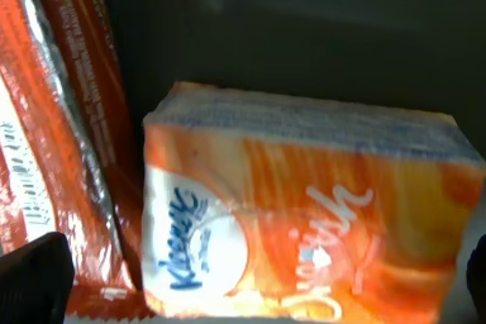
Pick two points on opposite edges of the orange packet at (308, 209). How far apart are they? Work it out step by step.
Real span ≈ 6.8 cm
Opposite edges: (145, 197), (466, 221)
Span in the image = √((466 − 145)² + (221 − 197)²) = 322 px
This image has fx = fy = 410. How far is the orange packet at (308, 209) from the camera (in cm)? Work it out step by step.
Depth = focal length × real span ÷ span in the image = 410 × 6.8 ÷ 322 = 8.7 cm
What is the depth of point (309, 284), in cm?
9.1
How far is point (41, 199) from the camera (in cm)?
10.1
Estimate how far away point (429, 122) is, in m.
0.097
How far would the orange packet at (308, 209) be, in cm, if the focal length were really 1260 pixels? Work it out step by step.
Depth = focal length × real span ÷ span in the image = 1260 × 6.8 ÷ 322 = 26.6 cm
